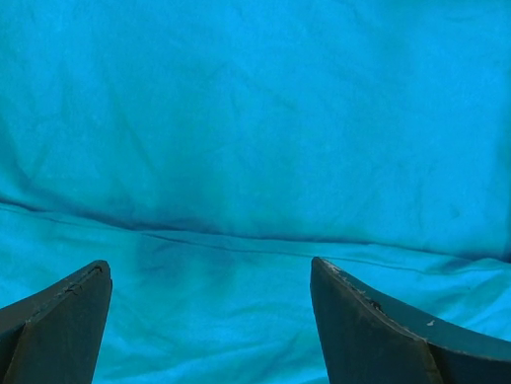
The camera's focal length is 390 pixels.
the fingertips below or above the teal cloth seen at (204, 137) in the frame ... below
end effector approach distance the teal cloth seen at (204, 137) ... 8 cm
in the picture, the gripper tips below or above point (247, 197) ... below
